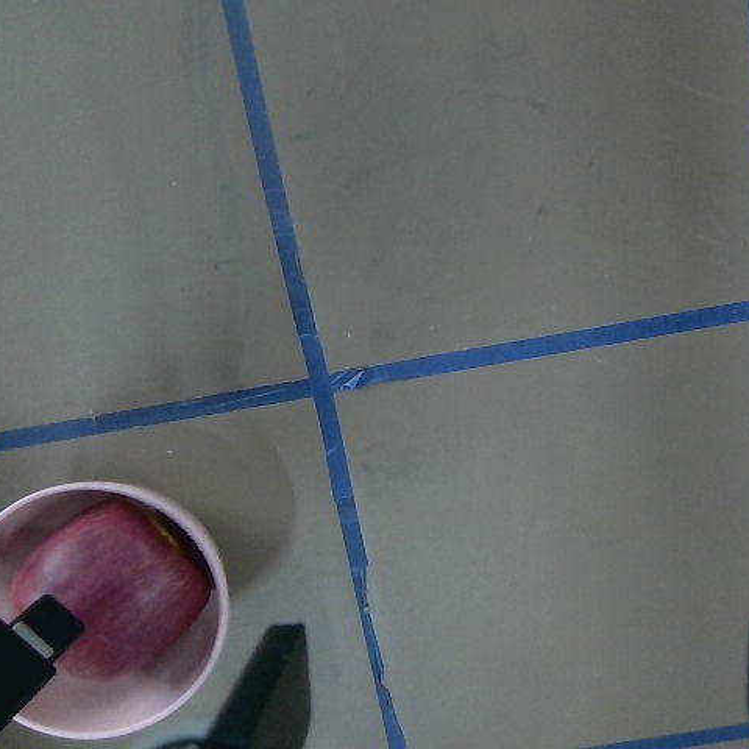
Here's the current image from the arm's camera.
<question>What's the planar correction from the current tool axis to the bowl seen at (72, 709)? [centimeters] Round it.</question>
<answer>21 centimeters to the left, 12 centimeters down</answer>
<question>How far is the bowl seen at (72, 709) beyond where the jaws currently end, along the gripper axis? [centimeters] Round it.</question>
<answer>18 centimeters</answer>
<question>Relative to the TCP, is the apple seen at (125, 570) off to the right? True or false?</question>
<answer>false</answer>
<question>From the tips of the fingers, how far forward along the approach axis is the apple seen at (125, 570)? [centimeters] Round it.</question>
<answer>17 centimeters</answer>
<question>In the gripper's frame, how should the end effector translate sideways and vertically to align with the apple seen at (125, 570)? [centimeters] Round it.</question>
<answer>17 centimeters to the left, 5 centimeters down</answer>
